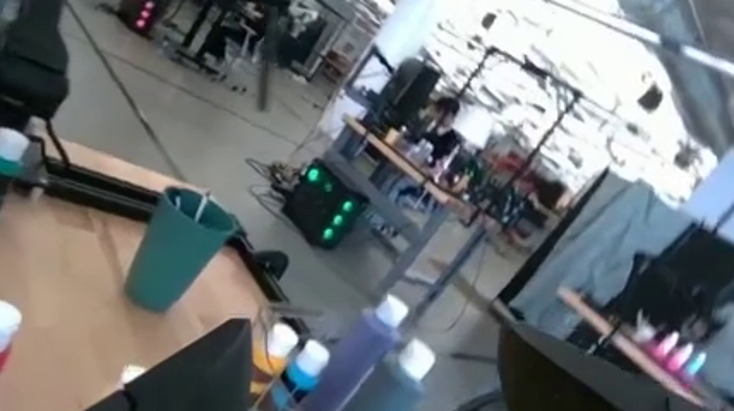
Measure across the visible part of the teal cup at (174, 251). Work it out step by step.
Real size ~ 7.0 cm
Edges: (143, 236), (203, 266)
Size in pixels = sqrt((203 - 143)**2 + (266 - 236)**2) = 67 px
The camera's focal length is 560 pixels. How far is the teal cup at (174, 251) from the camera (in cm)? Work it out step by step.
Depth = focal length * real size / size in pixels = 560 * 7.0 / 67 = 58.5 cm
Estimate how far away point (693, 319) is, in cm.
297.6
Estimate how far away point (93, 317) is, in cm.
54.7
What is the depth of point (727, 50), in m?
3.94
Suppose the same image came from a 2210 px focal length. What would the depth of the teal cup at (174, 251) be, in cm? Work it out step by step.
Depth = focal length * real size / size in pixels = 2210 * 7.0 / 67 = 230.9 cm
